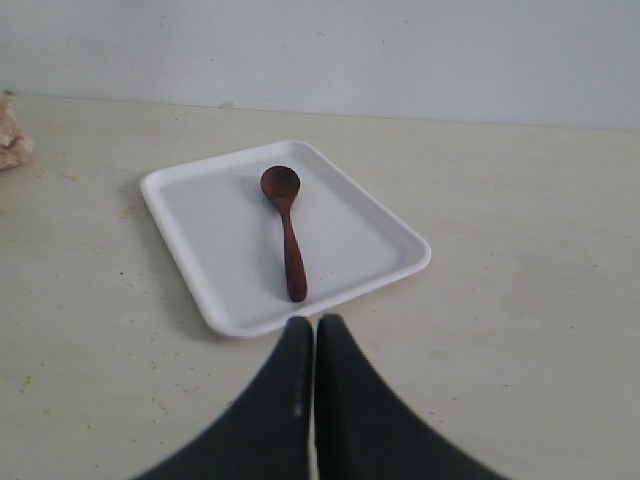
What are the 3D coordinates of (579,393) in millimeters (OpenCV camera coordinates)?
(168, 112, 319)

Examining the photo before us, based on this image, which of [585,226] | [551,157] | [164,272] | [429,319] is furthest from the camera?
[551,157]

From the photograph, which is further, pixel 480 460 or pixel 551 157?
pixel 551 157

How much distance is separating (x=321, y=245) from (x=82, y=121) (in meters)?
0.402

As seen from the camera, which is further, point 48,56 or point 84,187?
point 48,56

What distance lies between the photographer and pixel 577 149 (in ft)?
1.974

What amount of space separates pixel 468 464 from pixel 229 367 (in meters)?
0.287

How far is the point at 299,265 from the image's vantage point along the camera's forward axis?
0.401 metres

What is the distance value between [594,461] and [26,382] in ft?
1.140

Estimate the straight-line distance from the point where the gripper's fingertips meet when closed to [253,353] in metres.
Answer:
0.232

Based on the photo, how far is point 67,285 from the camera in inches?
15.45

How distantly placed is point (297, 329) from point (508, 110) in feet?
2.015

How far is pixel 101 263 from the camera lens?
0.414 meters

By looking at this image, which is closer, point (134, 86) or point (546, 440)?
point (546, 440)

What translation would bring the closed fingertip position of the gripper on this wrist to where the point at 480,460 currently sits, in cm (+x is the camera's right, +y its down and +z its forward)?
(9.3, 10.5, 16.2)

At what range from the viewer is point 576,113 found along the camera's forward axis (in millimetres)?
634

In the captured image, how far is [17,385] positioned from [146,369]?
0.079 meters

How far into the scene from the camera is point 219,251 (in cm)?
42.8

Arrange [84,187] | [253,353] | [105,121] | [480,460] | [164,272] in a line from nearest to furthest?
1. [480,460]
2. [253,353]
3. [164,272]
4. [84,187]
5. [105,121]

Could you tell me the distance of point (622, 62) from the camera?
58.9cm

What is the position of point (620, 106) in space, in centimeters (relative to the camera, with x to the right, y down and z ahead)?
(37.8, -14.0, 62.1)

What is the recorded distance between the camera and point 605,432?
0.975 ft

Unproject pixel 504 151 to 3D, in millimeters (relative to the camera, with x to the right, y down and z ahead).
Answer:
(225, -81, 596)

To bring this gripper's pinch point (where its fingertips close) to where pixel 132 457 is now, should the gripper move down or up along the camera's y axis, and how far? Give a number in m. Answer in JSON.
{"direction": "down", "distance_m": 0.102}

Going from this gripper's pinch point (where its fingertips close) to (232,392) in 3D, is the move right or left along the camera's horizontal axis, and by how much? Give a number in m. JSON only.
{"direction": "left", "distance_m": 0.054}

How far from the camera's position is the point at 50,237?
0.443 metres

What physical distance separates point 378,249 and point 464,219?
0.331 feet
